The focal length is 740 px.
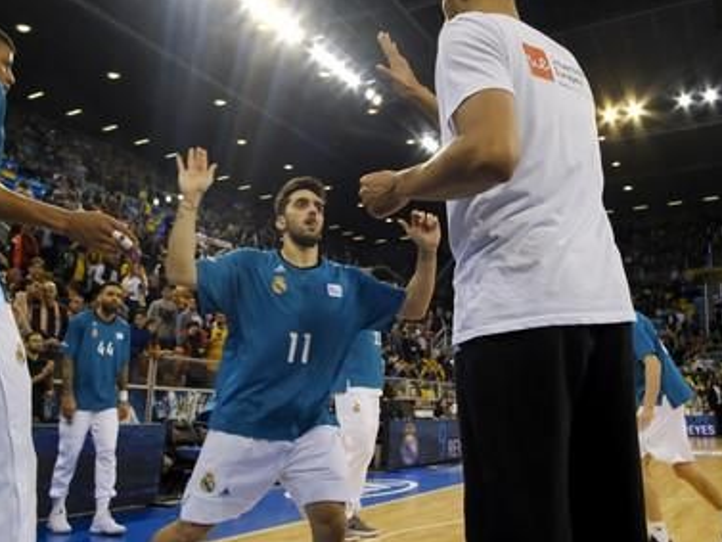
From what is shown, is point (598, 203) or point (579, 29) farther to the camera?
point (579, 29)

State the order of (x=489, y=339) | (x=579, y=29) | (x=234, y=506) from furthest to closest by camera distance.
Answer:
1. (x=579, y=29)
2. (x=234, y=506)
3. (x=489, y=339)

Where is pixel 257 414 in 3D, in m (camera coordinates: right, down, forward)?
(-0.45, 0.62, 3.28)

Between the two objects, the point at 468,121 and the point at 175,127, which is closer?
the point at 468,121

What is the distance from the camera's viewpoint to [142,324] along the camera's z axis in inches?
438

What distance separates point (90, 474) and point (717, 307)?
92.7ft

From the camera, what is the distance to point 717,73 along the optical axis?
1885 cm

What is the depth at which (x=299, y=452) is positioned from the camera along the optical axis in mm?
3309

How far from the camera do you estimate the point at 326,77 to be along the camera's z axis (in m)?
15.5

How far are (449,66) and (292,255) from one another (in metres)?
2.04

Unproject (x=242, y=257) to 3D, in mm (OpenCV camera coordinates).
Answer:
(-587, -69, 3650)

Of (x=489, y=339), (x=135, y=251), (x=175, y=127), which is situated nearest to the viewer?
(x=489, y=339)

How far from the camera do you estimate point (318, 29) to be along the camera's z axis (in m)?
13.8

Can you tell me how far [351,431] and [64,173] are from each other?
13311 millimetres

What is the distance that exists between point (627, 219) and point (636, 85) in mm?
14813

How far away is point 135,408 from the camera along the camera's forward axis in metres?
9.75

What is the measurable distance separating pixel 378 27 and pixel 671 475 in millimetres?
9793

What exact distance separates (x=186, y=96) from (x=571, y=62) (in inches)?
652

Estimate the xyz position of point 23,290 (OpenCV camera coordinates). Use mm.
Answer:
(-4839, 268, 10579)

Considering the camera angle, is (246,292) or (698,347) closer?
(246,292)

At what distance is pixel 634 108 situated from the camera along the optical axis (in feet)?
67.1

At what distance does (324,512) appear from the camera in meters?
3.23

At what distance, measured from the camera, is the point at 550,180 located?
181 cm
